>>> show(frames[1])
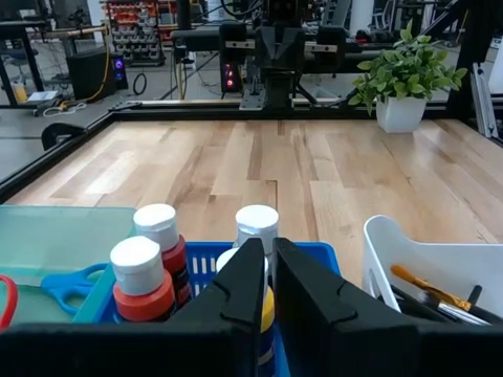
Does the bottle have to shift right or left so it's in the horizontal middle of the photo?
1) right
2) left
1

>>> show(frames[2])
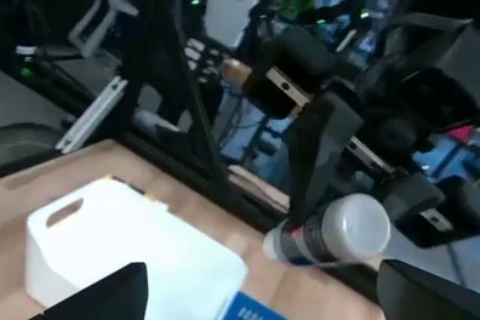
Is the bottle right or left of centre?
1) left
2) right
2

